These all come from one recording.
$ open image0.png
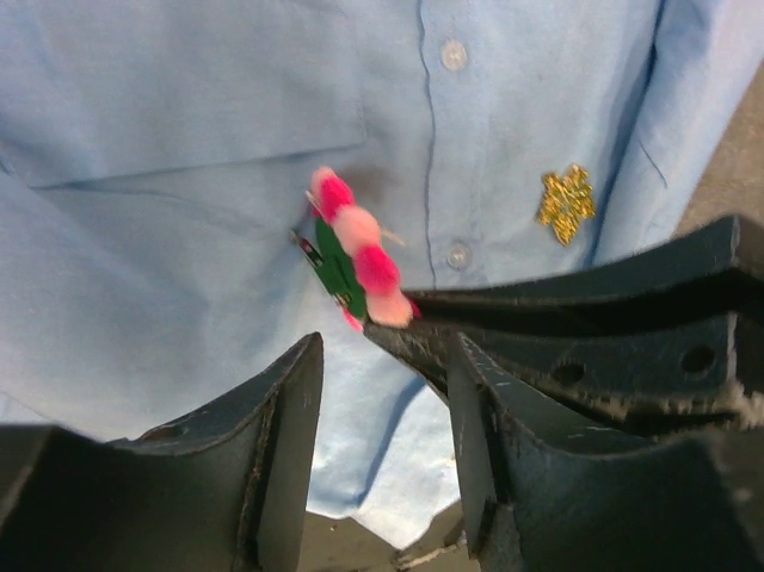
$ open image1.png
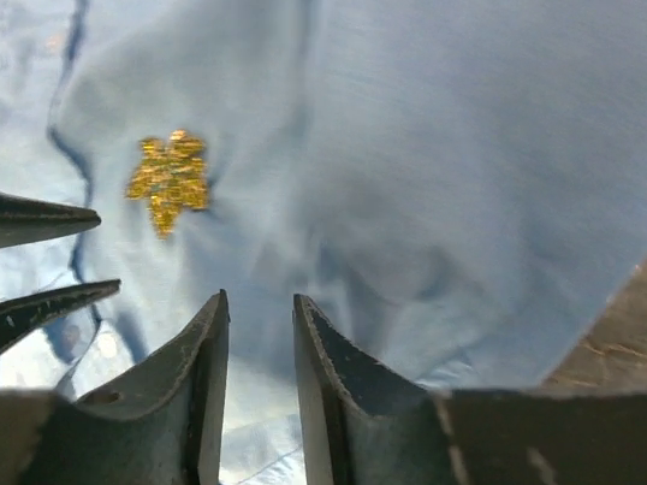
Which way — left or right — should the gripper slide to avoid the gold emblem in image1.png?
right

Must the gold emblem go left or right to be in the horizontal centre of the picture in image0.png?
left

